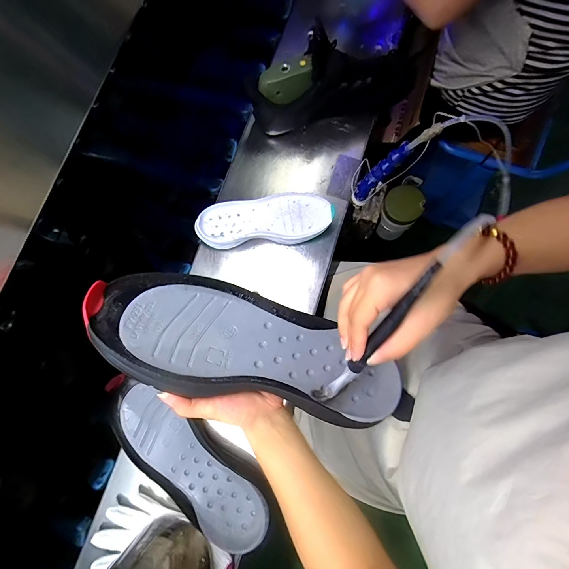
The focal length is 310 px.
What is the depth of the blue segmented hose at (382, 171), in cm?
48.7
